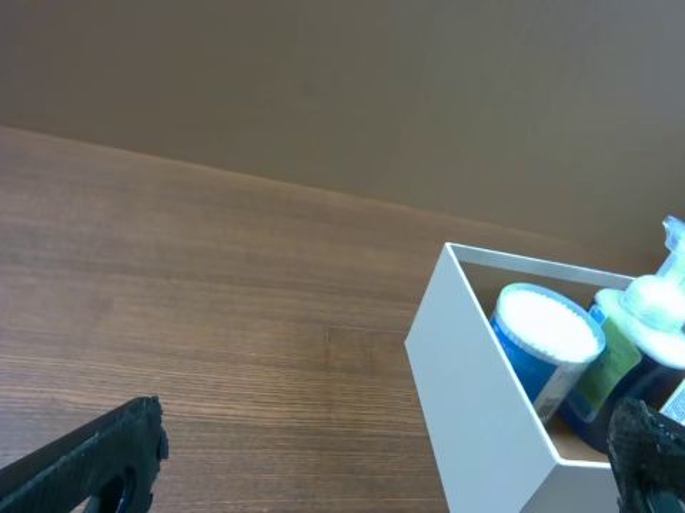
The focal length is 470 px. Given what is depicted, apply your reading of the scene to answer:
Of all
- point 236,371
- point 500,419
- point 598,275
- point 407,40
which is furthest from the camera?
point 407,40

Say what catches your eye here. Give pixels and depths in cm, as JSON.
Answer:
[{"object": "jar", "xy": [545, 331], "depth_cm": 31.0}]

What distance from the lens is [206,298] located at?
0.387 metres

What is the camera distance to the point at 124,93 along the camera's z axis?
549 mm

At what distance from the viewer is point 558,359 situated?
0.294m

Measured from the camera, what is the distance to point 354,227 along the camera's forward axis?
55.5 centimetres

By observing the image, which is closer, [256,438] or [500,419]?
[500,419]

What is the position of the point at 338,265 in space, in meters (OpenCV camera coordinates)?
(-0.002, 0.009, 0.475)

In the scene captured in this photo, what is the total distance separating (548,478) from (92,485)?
0.181m

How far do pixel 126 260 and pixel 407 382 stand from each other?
254mm

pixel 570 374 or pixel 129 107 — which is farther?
pixel 129 107

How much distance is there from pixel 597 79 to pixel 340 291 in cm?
43.9

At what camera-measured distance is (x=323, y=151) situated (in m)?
0.598

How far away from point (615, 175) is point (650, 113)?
95mm

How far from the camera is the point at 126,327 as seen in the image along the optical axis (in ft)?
1.120

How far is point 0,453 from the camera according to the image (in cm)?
25.0

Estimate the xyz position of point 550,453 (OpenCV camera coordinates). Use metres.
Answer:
(0.089, 0.085, 0.190)

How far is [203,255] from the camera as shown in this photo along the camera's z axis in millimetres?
437
